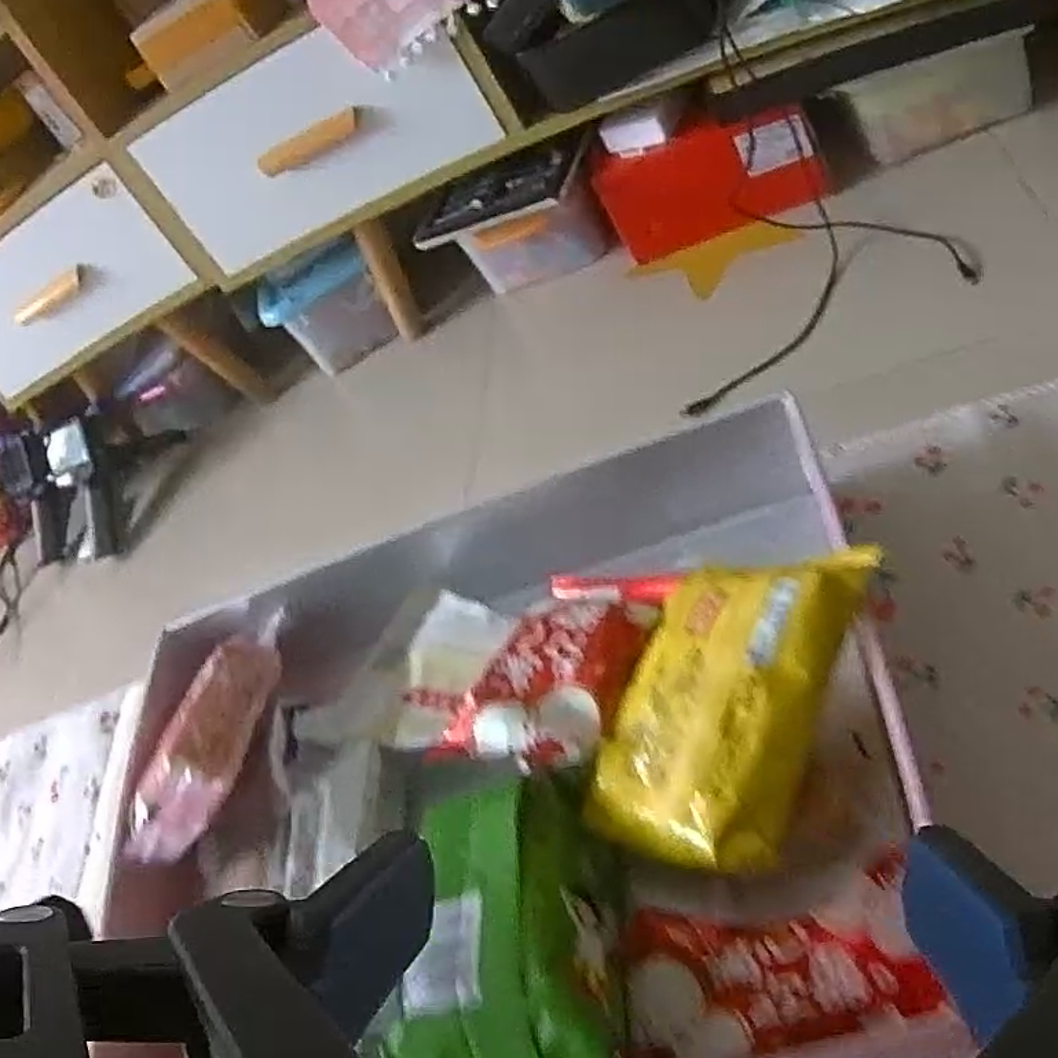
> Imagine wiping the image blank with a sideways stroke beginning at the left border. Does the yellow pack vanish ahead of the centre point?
no
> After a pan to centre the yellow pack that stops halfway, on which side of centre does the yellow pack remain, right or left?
right
